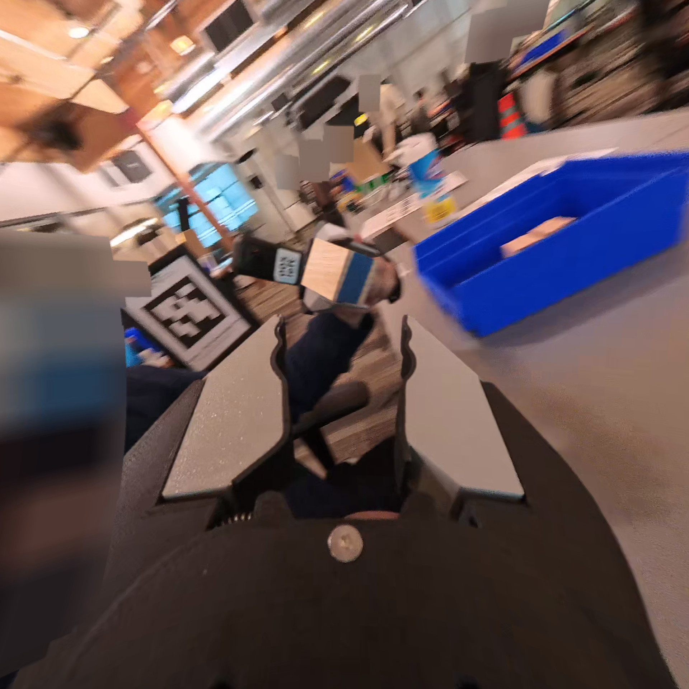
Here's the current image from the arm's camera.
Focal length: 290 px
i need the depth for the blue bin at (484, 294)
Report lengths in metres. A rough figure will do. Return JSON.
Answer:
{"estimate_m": 0.4}
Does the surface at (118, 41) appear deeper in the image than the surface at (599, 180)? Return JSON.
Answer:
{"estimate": true}
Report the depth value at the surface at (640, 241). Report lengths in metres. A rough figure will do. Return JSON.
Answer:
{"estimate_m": 0.4}
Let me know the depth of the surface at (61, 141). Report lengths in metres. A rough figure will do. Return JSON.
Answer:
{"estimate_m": 3.8}
